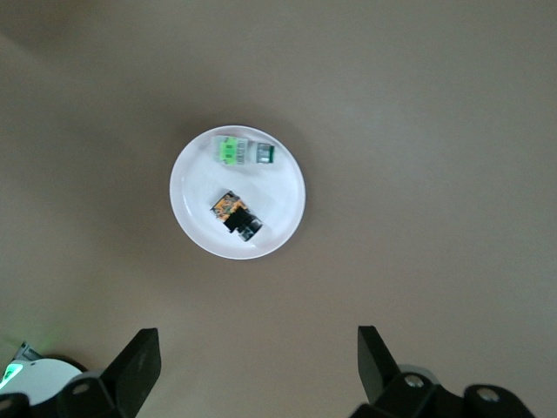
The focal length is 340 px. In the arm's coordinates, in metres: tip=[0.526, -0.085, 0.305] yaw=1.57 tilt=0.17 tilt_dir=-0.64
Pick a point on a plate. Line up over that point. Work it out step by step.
Plate: pixel (271, 189)
Where the gripper would land: (293, 197)
Error right in the image ≈ -0.030 m
Error up in the image ≈ 0.011 m
Image right, in the arm's axes = (cos(yaw), sin(yaw)) = (cos(1.57), sin(1.57)) = (0.001, 1.000)
Image up, in the arm's axes = (-sin(yaw), cos(yaw)) = (-1.000, 0.001)
Move = error right * image right + error up * image up = -0.030 * (0.001, 1.000) + 0.011 * (-1.000, 0.001) = (-0.011, -0.030) m
New position = tip + move = (0.526, -0.085) + (-0.011, -0.030) = (0.515, -0.115) m
Distance to move = sqrt((-0.011)^2 + (-0.030)^2) = 0.032 m
Already lined up (within 0.02 m)? 0.032 >= 0.02, so no
